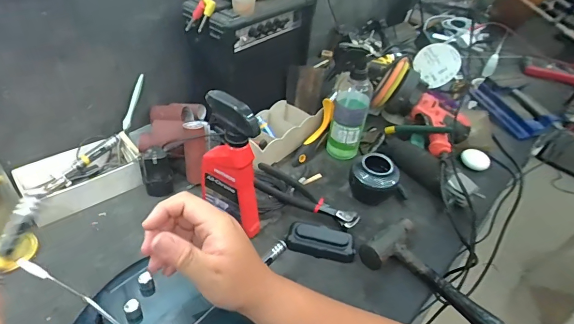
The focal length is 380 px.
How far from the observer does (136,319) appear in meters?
0.457

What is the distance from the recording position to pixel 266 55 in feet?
2.428

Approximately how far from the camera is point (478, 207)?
2.329ft

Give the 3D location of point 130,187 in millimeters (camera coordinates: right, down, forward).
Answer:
(-272, 45, 655)

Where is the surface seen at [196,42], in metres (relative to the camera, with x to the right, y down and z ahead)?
(-0.162, -0.213, 0.681)

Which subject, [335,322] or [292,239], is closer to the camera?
[335,322]

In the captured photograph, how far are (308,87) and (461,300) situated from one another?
501 mm

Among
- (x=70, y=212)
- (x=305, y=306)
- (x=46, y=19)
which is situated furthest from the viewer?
(x=70, y=212)

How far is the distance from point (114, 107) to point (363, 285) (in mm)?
541

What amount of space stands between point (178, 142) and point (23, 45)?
25.9cm

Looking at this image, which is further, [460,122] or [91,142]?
[460,122]

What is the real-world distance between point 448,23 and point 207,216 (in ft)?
4.750

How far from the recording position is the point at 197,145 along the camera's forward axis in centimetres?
65.2

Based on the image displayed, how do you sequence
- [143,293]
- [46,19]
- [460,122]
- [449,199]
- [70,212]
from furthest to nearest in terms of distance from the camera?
[460,122]
[449,199]
[70,212]
[46,19]
[143,293]

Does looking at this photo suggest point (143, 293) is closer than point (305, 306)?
No

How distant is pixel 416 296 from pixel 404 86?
0.443 meters

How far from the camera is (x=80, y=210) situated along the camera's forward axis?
617 millimetres

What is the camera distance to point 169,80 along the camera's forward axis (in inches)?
29.72

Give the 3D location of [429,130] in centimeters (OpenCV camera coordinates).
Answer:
(29.1, -6.5, 78.4)

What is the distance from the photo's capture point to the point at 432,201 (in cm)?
71.8

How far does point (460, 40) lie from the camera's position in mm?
1389

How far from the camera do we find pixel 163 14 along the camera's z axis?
0.678 m

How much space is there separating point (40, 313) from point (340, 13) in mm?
1091
